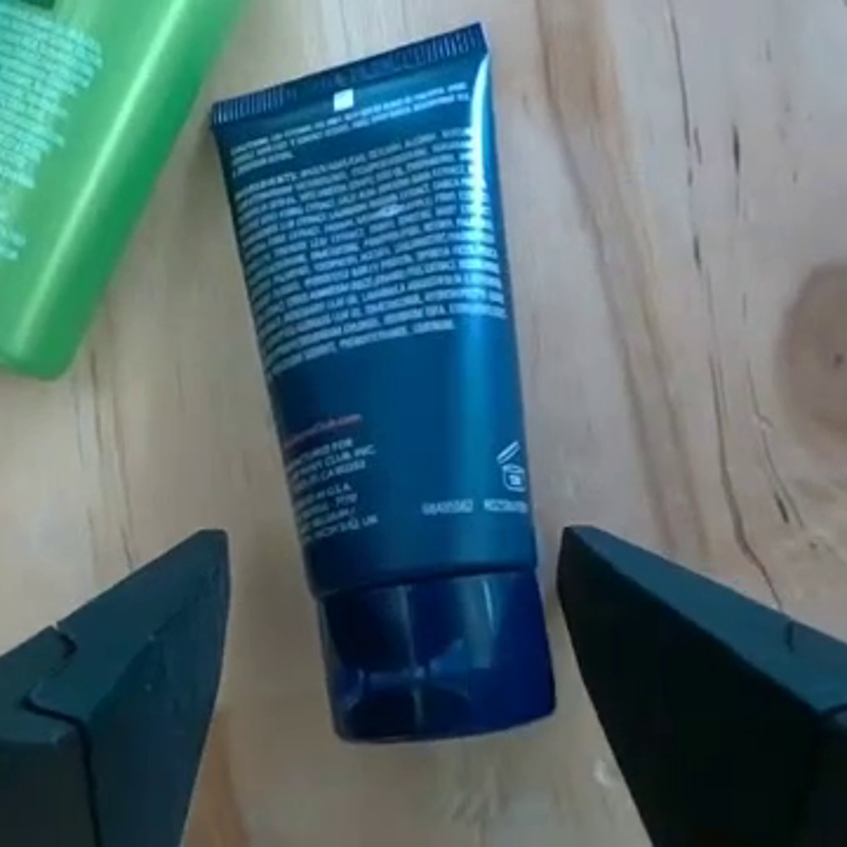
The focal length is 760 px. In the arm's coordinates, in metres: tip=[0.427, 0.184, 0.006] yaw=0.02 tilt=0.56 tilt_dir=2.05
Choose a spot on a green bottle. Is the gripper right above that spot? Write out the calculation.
Green bottle: at (27, 163)
Going straight down, the gripper lands at: (409, 551)
Error right in the picture ≈ -0.052 m
Error up in the picture ≈ 0.055 m
Picture right, in the arm's axes = (cos(yaw), sin(yaw)) = (cos(0.02), sin(0.02)) = (1.000, 0.020)
Picture up, in the arm's axes = (-sin(yaw), cos(yaw)) = (-0.020, 1.000)
Move = error right × picture right + error up × picture up = -0.052 × (1.000, 0.020) + 0.055 × (-0.020, 1.000) = (-0.053, 0.054) m
Target = tip + move = (0.427, 0.184) + (-0.053, 0.054) = (0.374, 0.238) m
Distance to move = √((-0.053)² + 0.054²) = 0.076 m
Lined up (within 0.02 m)? 0.076 ≥ 0.02, so no
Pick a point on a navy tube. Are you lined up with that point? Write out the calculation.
Navy tube: at (377, 387)
Going straight down, the gripper lands at: (409, 551)
Error right in the picture ≈ -0.002 m
Error up in the picture ≈ 0.021 m
Picture right, in the arm's axes = (cos(yaw), sin(yaw)) = (cos(0.02), sin(0.02)) = (1.000, 0.020)
Picture up, in the arm's axes = (-sin(yaw), cos(yaw)) = (-0.020, 1.000)
Move = error right × picture right + error up × picture up = -0.002 × (1.000, 0.020) + 0.021 × (-0.020, 1.000) = (-0.002, 0.021) m
Target = tip + move = (0.427, 0.184) + (-0.002, 0.021) = (0.425, 0.205) m
Distance to move = √((-0.002)² + 0.021²) = 0.021 m
Lined up (within 0.02 m)? 0.021 ≥ 0.02, so no
